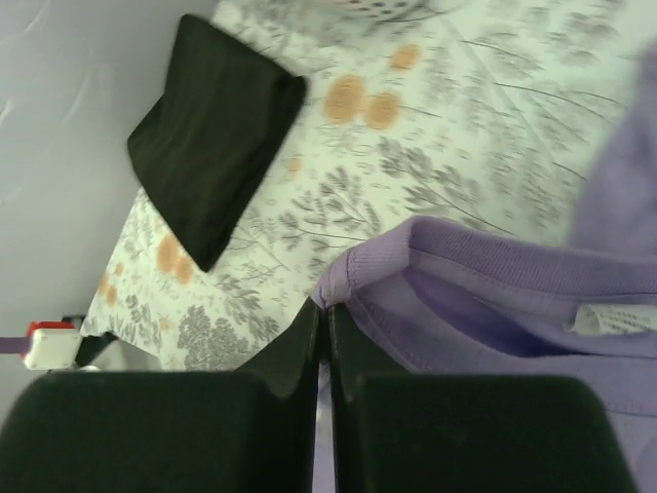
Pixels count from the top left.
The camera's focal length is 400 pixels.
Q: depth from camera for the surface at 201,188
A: Looks like 36.7 cm.
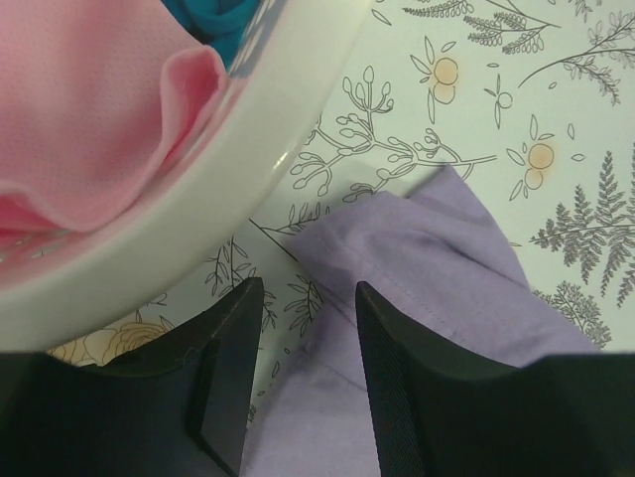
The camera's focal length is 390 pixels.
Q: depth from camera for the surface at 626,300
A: Looks like 19.1 cm.
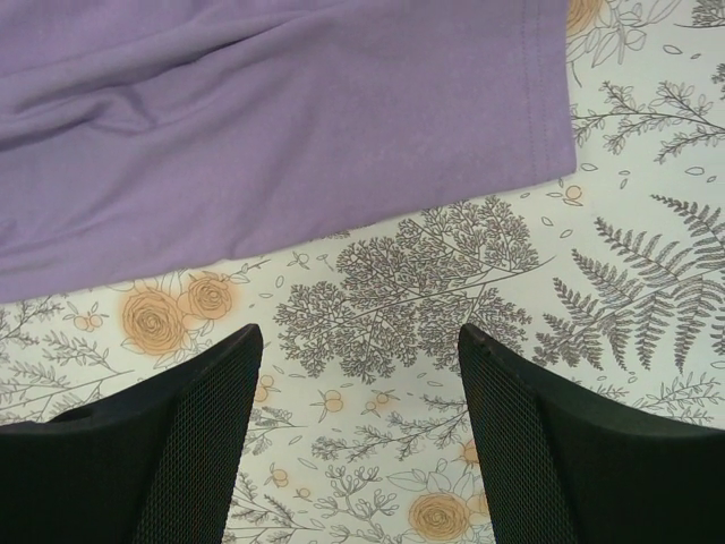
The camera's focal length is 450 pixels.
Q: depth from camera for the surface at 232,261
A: Looks like 25.6 cm.
